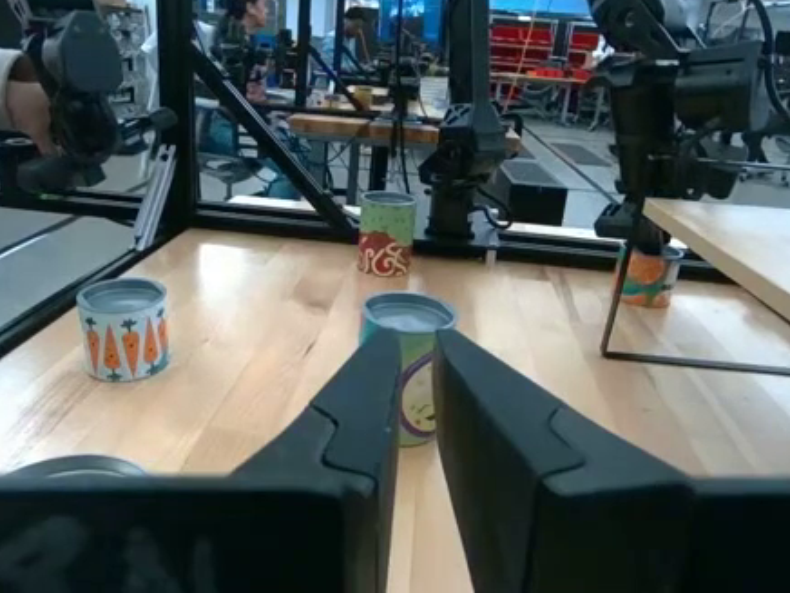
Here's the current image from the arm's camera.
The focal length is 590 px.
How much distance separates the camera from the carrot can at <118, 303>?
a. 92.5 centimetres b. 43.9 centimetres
b.
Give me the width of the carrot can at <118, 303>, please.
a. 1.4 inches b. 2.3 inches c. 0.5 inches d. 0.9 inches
b.
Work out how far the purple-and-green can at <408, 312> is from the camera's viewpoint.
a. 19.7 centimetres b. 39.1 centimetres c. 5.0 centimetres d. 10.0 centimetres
b.
